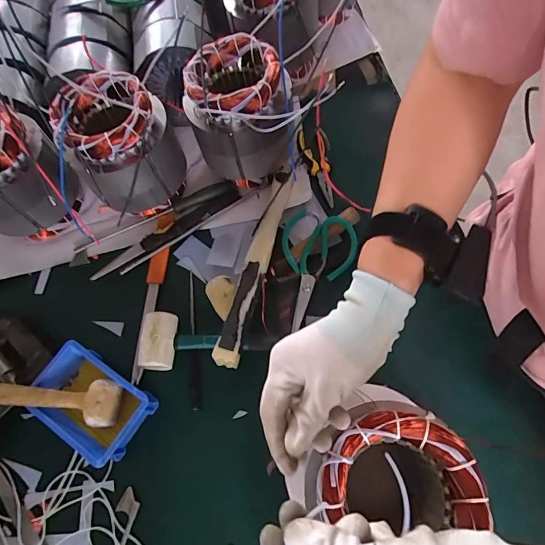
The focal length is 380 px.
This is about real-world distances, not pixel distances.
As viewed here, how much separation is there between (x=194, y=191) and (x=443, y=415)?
19.68 inches

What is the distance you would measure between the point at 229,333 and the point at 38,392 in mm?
253

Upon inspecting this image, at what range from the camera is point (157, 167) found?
54.8 centimetres

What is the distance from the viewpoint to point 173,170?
0.584 metres

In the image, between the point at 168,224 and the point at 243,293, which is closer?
the point at 243,293

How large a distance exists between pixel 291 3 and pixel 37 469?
30.18 inches

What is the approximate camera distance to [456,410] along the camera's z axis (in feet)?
1.676

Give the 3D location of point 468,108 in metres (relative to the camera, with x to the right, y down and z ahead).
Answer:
(0.149, -0.125, 0.290)

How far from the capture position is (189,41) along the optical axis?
0.660m

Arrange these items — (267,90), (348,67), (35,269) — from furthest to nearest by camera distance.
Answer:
(348,67), (35,269), (267,90)

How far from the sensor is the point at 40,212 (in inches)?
22.87

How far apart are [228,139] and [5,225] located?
0.368m

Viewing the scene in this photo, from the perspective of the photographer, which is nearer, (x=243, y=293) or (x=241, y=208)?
(x=243, y=293)

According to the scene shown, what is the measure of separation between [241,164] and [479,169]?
0.341m

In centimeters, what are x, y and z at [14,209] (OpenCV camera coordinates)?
(-37.5, -9.1, 54.8)

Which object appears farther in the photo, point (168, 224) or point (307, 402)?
point (168, 224)

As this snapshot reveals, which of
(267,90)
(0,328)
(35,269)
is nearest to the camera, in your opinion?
(267,90)

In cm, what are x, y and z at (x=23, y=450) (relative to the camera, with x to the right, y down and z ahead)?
(-33.6, 24.0, 51.0)

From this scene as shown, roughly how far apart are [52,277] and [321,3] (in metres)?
0.667

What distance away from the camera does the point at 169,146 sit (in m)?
0.553

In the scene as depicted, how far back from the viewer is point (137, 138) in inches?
19.64

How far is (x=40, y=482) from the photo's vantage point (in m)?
0.496

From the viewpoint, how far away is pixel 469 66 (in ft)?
0.893
